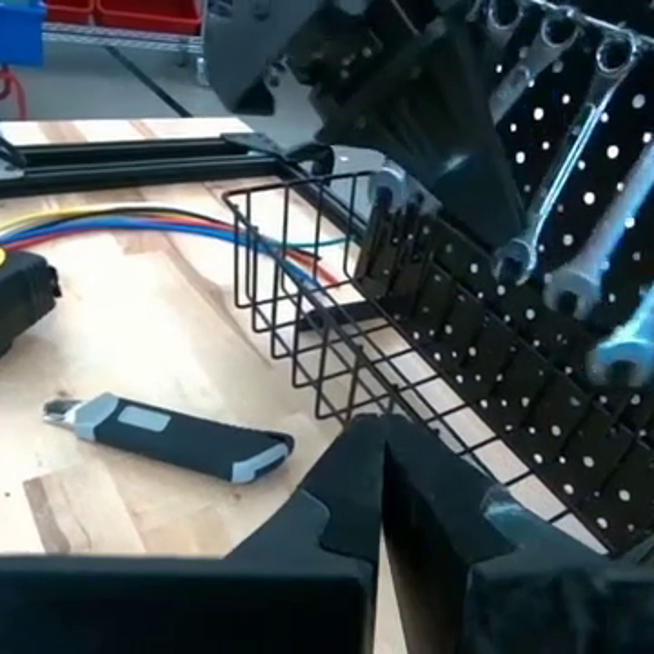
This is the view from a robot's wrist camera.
Let me know the depth of the silver wrench at column 616, row 55.
11.3 in
I need the length of the black-handled knife.
5.9 in
How wide do my fingers need to spread to hold the black-handled knife?
1.2 in
Estimate how far from the lens the black-handled knife is.
13.3 in
